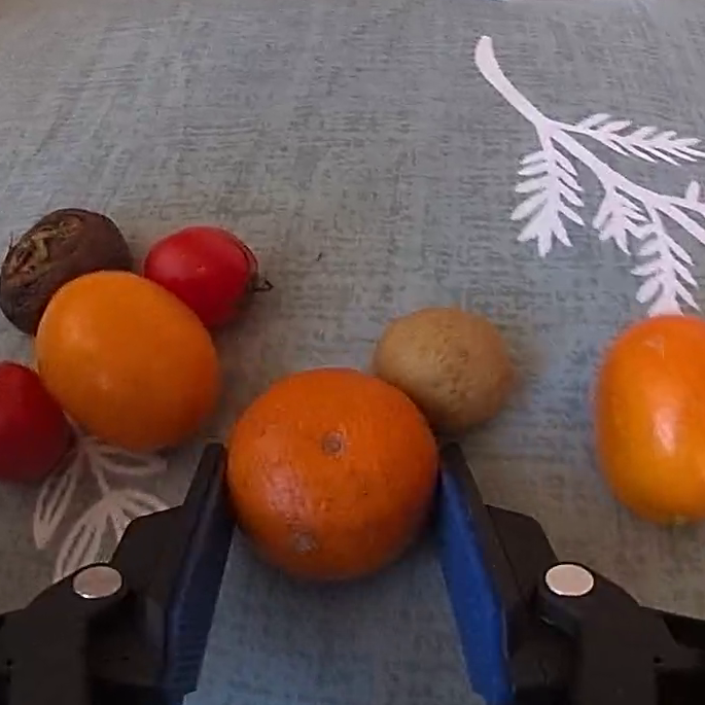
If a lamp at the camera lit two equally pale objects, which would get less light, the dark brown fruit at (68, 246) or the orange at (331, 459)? The dark brown fruit.
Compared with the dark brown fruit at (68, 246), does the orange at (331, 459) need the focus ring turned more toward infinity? No.
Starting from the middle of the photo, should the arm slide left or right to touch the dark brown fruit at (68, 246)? Left.
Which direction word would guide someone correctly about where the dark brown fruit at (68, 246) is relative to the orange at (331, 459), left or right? Left.
